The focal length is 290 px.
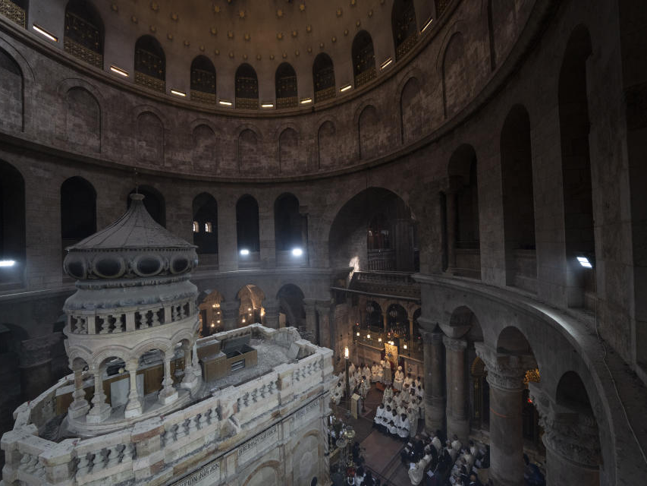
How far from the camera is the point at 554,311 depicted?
5146 mm

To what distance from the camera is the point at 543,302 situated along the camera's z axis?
18.9 feet

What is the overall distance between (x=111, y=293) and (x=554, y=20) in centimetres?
1017

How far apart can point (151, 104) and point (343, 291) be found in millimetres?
15379

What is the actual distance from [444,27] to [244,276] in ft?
51.1

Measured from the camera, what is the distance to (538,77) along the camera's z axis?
5654 mm

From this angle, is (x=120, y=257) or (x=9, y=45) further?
(x=9, y=45)

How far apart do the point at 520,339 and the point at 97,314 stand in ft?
35.1

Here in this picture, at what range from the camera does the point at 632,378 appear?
9.20 ft

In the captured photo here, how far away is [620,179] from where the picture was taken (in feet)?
10.2

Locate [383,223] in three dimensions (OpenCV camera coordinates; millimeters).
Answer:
(5932, -1912, 27927)

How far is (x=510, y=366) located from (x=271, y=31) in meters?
20.7

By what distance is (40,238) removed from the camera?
12.1m

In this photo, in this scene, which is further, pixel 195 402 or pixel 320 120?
pixel 320 120

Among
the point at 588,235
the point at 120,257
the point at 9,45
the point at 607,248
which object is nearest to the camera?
the point at 607,248

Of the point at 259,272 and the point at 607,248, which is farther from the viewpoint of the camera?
the point at 259,272

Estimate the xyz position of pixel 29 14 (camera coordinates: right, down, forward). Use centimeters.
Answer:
(-1199, -930, 1193)

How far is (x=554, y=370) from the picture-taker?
17.1 ft

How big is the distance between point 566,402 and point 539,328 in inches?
54.6

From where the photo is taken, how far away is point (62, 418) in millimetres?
7013

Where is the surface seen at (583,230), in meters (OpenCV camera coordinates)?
(4.67, -0.23, 5.01)

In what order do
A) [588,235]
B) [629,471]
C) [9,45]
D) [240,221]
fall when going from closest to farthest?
[629,471]
[588,235]
[9,45]
[240,221]

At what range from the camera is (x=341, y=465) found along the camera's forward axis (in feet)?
34.1
